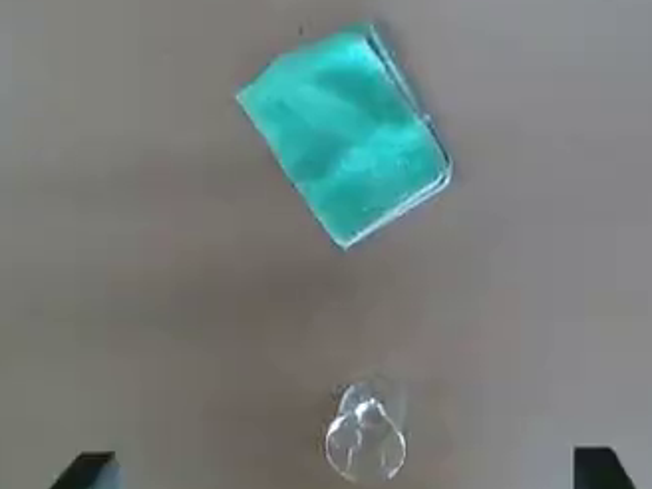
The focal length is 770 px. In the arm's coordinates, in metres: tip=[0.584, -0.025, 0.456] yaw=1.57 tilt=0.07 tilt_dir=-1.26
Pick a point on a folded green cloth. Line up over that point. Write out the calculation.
Folded green cloth: at (348, 136)
Going straight down, the gripper lands at: (427, 175)
Gap right in the image ≈ -0.059 m
Gap up in the image ≈ 0.031 m
Image right, in the arm's axes = (cos(yaw), sin(yaw)) = (cos(1.57), sin(1.57)) = (0.001, 1.000)
Image up, in the arm's axes = (-sin(yaw), cos(yaw)) = (-1.000, 0.001)
Move = gap right × image right + gap up × image up = -0.059 × (0.001, 1.000) + 0.031 × (-1.000, 0.001) = (-0.031, -0.059) m
Goal = tip + move = (0.584, -0.025) + (-0.031, -0.059) = (0.553, -0.084) m
Distance to move = √((-0.031)² + (-0.059)²) = 0.067 m
Lined up already (within 0.02 m)? 0.067 ≥ 0.02, so no
